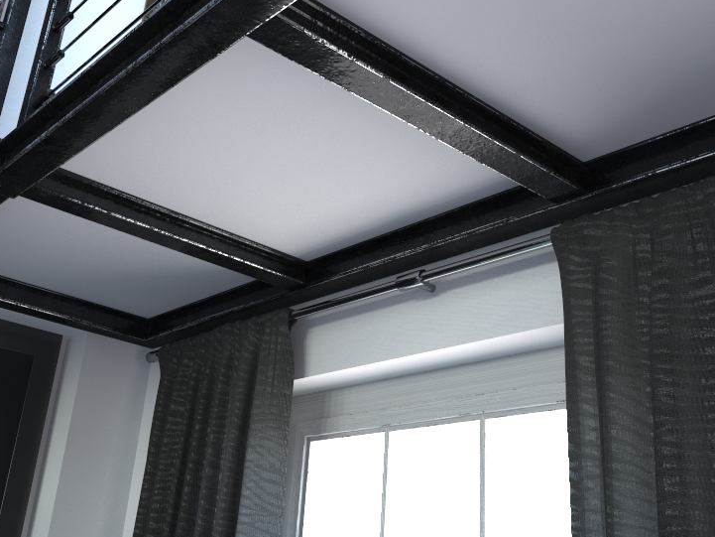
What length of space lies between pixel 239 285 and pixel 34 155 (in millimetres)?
983

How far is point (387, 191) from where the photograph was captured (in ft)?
6.49

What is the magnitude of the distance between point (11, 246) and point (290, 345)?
2.79ft

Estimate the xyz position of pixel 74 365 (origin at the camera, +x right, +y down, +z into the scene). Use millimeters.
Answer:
(-953, 327, 2954)

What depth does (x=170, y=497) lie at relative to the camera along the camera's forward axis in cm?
251

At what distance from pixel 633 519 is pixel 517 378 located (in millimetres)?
593

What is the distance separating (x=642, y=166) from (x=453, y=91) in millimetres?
433

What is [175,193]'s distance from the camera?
6.76 ft

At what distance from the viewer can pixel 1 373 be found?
285cm

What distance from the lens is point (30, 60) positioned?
3021 mm

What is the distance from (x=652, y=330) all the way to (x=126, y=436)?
198 cm

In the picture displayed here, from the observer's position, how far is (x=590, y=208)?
5.98 feet

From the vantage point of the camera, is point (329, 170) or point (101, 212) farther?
point (101, 212)

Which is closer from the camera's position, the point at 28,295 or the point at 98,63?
the point at 98,63

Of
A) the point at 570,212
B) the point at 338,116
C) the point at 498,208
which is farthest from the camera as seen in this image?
the point at 498,208

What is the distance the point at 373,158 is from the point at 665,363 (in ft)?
2.31

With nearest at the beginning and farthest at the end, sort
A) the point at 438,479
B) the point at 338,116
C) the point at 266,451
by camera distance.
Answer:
the point at 338,116, the point at 438,479, the point at 266,451

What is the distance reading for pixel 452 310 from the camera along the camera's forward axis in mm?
2070

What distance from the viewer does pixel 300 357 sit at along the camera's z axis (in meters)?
2.45

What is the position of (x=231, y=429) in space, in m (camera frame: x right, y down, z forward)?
(-0.34, 0.43, 2.38)

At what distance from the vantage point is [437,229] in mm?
2108

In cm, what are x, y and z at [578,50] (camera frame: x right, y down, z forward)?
(36, -36, 144)

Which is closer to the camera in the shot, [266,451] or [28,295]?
[266,451]
